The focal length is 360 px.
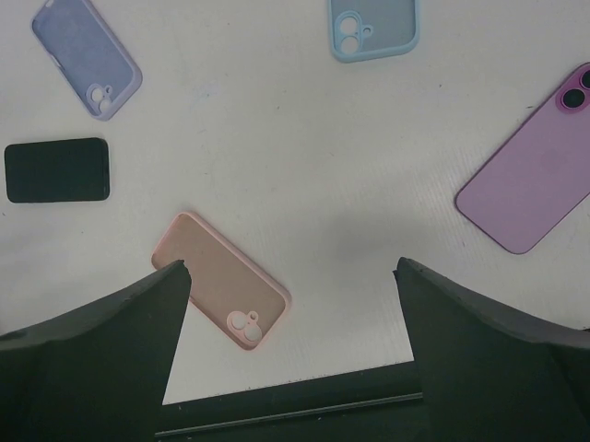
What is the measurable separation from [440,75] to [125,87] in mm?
315

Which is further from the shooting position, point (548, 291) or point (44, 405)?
point (548, 291)

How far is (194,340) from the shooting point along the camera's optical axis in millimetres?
380

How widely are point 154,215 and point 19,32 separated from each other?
0.954 feet

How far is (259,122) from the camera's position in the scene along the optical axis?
1.151 ft

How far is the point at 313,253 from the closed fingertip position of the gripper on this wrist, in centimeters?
19.2

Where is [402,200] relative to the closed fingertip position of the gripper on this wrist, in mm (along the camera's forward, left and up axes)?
(167, -95, 40)

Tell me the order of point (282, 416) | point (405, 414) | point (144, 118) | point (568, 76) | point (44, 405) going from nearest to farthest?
point (44, 405) → point (568, 76) → point (405, 414) → point (282, 416) → point (144, 118)

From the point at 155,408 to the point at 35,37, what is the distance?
19.62 inches

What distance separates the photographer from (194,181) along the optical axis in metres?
0.373

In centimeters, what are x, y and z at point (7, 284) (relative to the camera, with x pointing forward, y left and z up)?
(45.6, 36.9, -7.6)

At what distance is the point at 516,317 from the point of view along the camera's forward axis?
0.285 feet

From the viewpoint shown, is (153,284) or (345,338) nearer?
(153,284)

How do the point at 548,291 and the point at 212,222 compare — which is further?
the point at 212,222

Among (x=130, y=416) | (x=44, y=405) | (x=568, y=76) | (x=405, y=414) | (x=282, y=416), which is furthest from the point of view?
(x=282, y=416)

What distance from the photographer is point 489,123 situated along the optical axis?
0.964 ft

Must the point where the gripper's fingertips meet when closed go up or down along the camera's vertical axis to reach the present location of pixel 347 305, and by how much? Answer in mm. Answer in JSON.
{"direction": "down", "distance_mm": 56}

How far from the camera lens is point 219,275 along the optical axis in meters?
0.367

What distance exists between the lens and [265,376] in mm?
359

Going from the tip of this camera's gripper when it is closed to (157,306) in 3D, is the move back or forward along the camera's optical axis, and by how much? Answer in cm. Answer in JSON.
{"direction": "back", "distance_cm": 3.4}

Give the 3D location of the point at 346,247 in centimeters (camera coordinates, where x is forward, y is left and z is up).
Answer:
(33.2, -4.6, -2.0)

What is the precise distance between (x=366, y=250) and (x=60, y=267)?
1.193 feet

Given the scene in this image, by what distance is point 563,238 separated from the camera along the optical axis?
282 mm

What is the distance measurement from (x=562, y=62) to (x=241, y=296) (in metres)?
0.340

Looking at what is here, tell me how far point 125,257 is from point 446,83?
14.49 inches

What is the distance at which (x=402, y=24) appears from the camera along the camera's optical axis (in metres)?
0.307

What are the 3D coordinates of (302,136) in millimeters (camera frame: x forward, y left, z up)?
(339, -6, 84)
